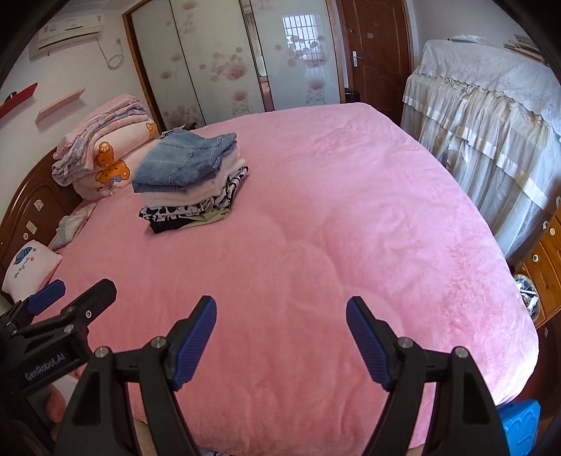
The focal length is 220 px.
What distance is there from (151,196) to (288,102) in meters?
1.885

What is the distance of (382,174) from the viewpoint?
575 millimetres

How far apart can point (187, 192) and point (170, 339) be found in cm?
52.0

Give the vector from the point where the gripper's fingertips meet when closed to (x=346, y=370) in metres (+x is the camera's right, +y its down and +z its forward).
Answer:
(0.097, 0.152, 0.138)

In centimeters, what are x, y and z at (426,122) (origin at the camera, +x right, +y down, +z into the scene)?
(100.1, -82.1, 105.4)

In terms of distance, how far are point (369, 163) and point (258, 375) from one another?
2.150 ft

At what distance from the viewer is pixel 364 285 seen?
0.360 metres

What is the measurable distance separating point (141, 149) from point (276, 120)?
0.920 m

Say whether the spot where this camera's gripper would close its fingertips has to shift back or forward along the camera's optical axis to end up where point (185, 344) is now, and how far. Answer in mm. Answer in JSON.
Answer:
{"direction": "back", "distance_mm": 53}

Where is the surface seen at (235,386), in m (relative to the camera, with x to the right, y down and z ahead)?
(-0.070, 0.225, 0.276)

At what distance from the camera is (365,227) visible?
0.447m

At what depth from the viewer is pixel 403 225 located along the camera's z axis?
428mm

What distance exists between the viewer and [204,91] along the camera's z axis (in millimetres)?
1760

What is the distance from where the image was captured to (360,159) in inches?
25.89

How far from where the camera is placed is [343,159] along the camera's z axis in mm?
676

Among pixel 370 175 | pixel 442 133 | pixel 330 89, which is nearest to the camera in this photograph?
pixel 370 175

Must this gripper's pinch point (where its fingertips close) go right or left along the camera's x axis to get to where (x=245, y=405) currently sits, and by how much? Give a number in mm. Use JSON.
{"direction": "left", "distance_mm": 54}

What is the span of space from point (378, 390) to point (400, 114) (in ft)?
10.244

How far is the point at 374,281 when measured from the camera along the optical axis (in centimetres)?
36.0

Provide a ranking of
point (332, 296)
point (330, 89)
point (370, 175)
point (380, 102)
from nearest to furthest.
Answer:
point (332, 296) < point (370, 175) < point (330, 89) < point (380, 102)

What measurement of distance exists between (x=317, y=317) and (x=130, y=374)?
310mm

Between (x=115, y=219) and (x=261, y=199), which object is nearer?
(x=261, y=199)

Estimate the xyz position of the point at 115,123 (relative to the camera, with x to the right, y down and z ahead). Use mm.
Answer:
(-1006, -725, 863)

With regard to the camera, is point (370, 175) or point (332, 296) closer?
point (332, 296)

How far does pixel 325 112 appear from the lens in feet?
3.758

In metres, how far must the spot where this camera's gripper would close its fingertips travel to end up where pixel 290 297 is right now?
0.252

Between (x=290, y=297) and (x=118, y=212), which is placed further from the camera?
(x=118, y=212)
